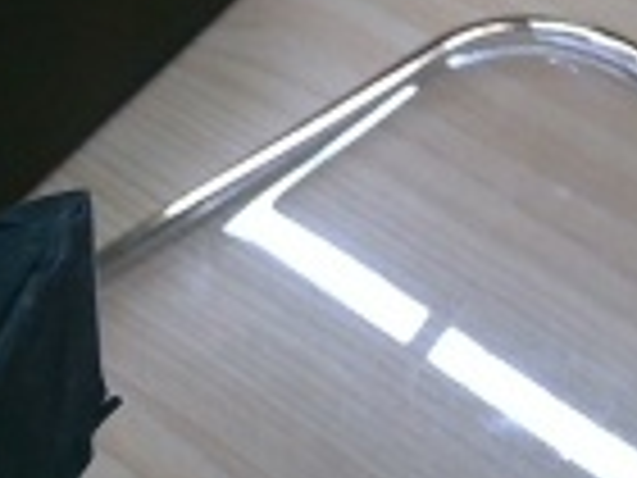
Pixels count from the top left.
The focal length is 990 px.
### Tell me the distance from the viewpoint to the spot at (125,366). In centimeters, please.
Approximately 20.4 centimeters.

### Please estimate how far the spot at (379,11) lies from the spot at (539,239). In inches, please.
Approximately 3.1 inches.

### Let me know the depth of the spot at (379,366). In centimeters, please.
Approximately 20.4 centimeters.

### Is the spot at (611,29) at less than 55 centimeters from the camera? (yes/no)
Yes.

